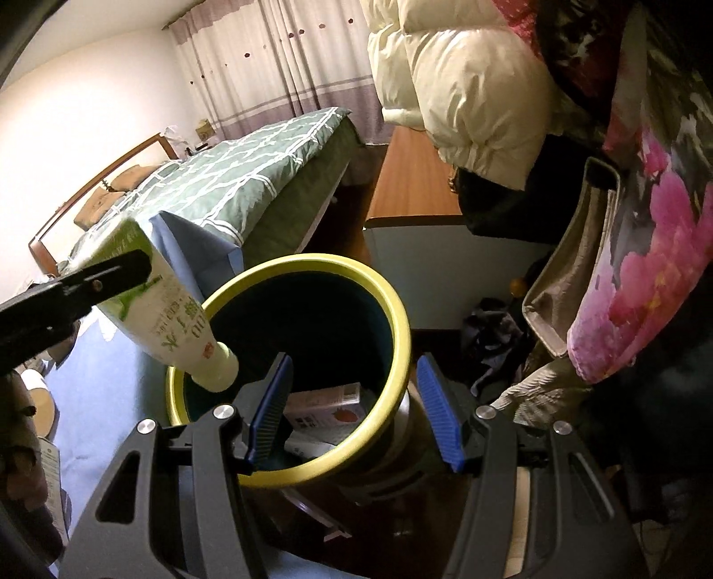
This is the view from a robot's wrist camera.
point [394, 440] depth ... 15.2 in
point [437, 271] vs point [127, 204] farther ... Point [127, 204]
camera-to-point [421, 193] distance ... 22.9 in
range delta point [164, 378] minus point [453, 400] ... 5.0 in
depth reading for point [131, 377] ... 6.5 in
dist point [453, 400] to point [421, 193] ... 22.7 in
